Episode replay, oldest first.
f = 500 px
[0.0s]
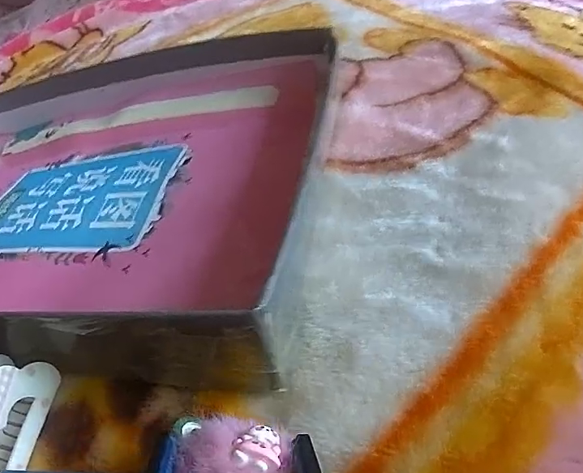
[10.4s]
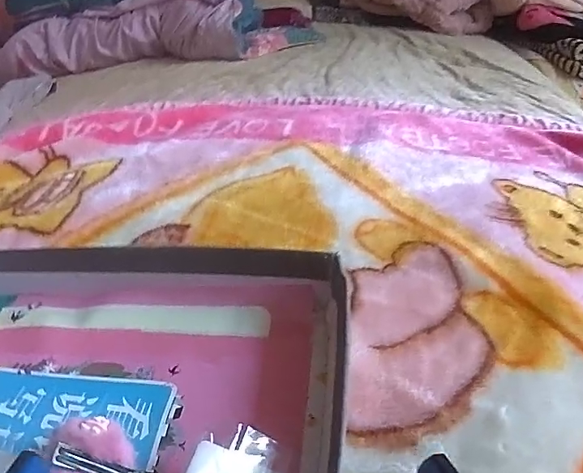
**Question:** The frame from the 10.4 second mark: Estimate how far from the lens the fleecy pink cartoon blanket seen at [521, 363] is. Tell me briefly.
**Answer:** Depth: 25 centimeters.

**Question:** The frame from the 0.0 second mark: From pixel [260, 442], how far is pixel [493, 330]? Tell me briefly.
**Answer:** Best guess: 9 centimeters.

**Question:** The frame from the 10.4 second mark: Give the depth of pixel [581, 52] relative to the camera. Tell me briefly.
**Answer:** 119 centimeters.

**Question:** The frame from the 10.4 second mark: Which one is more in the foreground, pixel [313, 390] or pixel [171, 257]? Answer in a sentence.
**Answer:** Pretty sure it's pixel [313, 390].

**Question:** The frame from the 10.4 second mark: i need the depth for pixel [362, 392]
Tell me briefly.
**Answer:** 24 centimeters or so.

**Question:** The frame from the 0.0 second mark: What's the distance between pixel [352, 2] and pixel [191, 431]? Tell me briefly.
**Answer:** Around 46 centimeters, point to point.

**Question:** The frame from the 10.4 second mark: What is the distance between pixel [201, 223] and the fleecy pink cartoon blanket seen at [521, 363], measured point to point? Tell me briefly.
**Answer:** Looks like 26 centimeters.

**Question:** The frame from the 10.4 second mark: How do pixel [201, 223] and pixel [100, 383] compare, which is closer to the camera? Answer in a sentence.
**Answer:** The nearer one is pixel [100, 383].

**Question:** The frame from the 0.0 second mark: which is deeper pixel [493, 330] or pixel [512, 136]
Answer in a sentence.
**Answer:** It would be pixel [512, 136].

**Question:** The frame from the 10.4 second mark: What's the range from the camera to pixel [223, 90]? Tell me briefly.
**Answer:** 85 centimeters, roughly.

